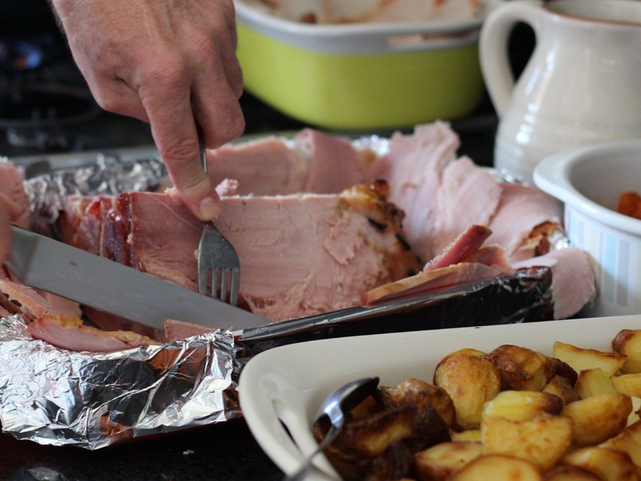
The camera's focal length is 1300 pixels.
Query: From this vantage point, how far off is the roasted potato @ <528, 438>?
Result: 23.2 inches
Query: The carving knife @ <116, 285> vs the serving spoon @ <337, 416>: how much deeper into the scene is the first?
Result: 6.2 inches
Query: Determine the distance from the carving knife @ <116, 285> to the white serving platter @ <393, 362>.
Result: 7.4 inches
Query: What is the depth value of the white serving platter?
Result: 26.3 inches
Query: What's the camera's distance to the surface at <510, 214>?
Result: 36.3 inches
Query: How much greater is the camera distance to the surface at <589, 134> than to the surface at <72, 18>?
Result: 5.6 inches
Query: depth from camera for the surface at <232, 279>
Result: 33.1 inches
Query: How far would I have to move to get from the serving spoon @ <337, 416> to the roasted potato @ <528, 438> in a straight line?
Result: 3.5 inches
